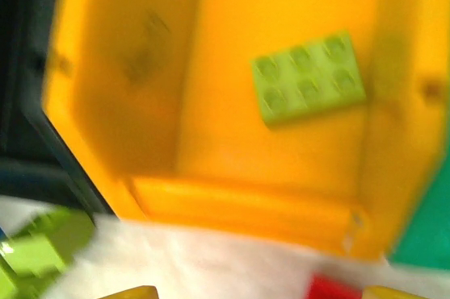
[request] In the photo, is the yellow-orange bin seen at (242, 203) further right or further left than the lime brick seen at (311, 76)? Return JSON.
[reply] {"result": "left"}
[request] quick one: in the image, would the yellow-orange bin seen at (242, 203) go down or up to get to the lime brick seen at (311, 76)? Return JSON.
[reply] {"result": "up"}
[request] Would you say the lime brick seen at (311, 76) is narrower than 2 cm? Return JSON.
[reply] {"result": false}
